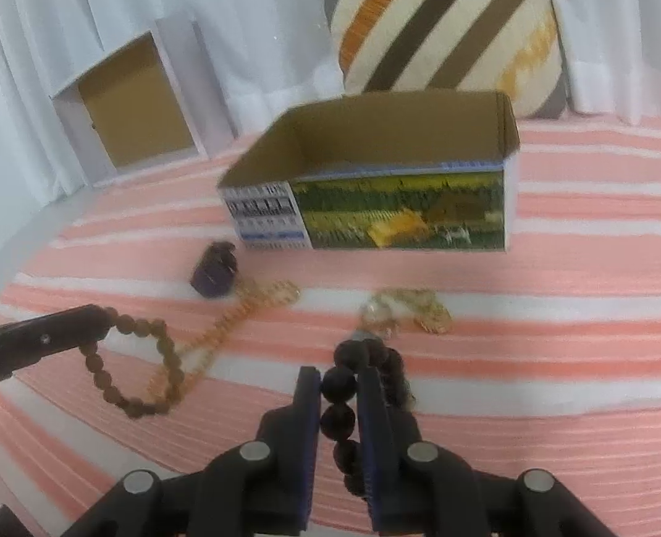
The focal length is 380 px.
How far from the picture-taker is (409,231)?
0.322 m

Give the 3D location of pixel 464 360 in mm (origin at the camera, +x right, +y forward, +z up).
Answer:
(89, 235, -61)

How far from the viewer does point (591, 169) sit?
1.220ft

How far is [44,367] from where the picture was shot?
13.31 inches

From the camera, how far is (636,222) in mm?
283

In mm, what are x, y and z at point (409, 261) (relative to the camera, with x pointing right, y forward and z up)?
(69, 326, 7)

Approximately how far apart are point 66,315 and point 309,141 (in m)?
0.418

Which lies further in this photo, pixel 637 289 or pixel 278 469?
pixel 637 289

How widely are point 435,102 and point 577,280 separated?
272 mm

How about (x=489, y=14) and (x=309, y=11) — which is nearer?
(x=489, y=14)

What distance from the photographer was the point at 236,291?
0.355 meters

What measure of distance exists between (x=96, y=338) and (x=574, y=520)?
20.3 centimetres

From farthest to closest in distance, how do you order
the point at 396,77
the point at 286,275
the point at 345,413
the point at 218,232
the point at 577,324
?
the point at 396,77 > the point at 218,232 > the point at 286,275 > the point at 577,324 > the point at 345,413

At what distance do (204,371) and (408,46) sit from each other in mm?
529

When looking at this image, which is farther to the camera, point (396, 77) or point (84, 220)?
point (84, 220)

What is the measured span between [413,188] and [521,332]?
0.451 ft

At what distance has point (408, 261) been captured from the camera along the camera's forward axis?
326 millimetres

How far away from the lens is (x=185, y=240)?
1.549 feet

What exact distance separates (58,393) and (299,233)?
0.306m

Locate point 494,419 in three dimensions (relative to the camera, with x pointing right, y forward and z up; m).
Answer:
(0.097, 0.196, -0.089)

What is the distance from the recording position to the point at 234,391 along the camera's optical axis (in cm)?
26.2

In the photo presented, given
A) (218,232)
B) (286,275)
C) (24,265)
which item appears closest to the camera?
(286,275)

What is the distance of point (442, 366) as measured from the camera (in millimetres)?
237
